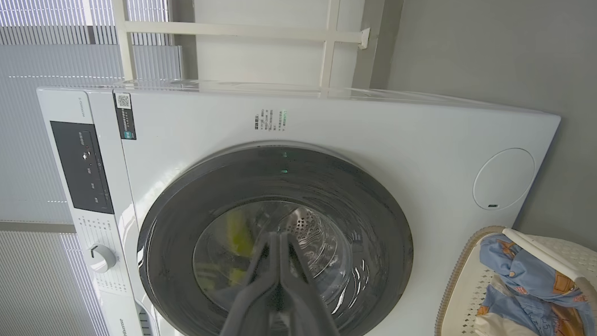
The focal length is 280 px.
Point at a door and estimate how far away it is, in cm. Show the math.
Location: (385, 218)
Endpoints: (137, 249), (412, 241)
Size in pixels = sqrt((412 - 137)^2 + (249 - 241)^2) = 275 px
Actual size: about 42.9 cm
Depth = focal length * actual size / size in pixels = 280 * 42.9 / 275 = 43.7 cm
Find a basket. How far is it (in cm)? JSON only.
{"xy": [453, 331], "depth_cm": 49.9}
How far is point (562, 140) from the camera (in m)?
0.413
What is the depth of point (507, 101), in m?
0.520
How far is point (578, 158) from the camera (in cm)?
38.9
